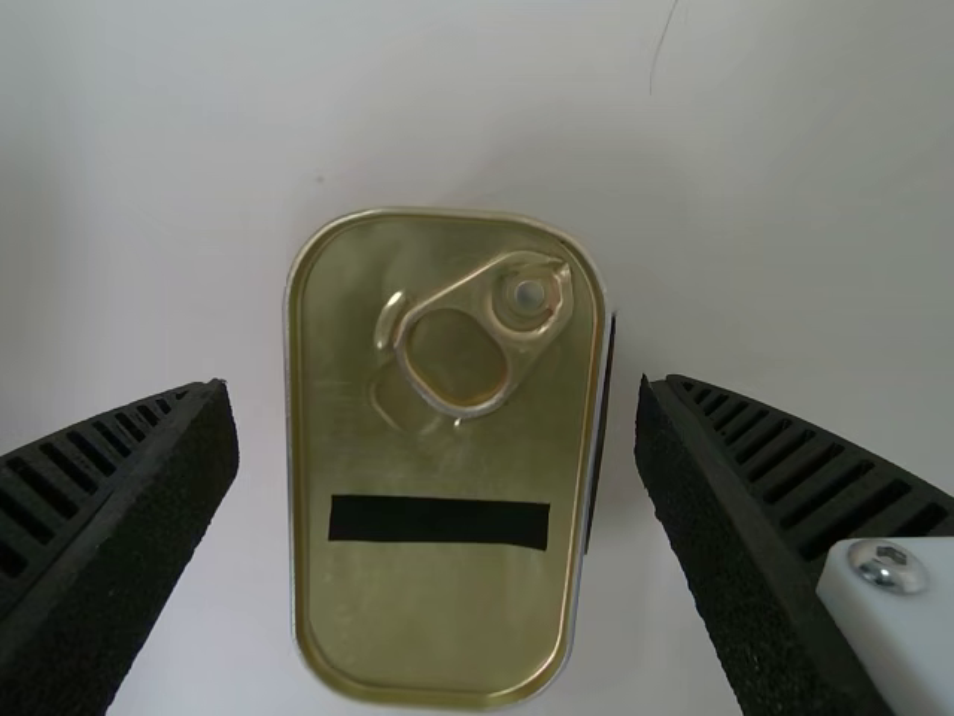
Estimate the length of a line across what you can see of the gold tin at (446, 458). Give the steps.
Real size: about 5.9 cm
Opposite edges: (289, 458), (596, 458)
Size in the image = 596 - 289 = 307 px
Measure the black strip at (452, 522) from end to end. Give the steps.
Real size: about 4.2 cm
Opposite edges: (332, 517), (548, 526)
Size in the image = sqrt((548 - 332)^2 + (526 - 517)^2) = 216 px
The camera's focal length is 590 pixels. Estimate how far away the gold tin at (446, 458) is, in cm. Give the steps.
Distance from the camera = focal length * real size / size in the image = 590 * 5.9 / 307 = 11.3 cm
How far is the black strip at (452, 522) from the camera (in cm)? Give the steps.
Distance from the camera = focal length * real size / size in the image = 590 * 4.2 / 216 = 11.5 cm
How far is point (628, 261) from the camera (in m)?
0.14
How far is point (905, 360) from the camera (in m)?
0.15
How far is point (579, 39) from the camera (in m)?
0.13
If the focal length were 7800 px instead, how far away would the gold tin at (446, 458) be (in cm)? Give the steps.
Distance from the camera = focal length * real size / size in the image = 7800 * 5.9 / 307 = 149.9 cm
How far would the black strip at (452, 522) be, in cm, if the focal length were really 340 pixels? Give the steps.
Distance from the camera = focal length * real size / size in the image = 340 * 4.2 / 216 = 6.6 cm
